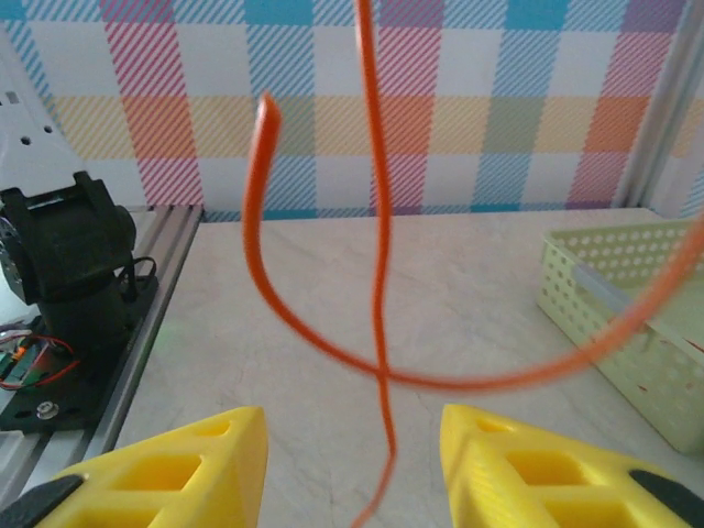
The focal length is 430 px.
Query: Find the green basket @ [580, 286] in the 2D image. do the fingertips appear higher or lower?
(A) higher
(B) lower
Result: B
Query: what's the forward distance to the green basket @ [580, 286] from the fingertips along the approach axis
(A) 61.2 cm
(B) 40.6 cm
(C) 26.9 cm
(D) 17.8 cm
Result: C
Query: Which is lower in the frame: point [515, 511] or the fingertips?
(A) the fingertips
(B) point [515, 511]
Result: B
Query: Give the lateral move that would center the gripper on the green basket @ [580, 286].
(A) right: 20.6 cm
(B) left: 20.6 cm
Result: A
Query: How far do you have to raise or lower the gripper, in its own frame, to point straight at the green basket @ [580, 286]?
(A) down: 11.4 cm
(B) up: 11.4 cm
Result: A
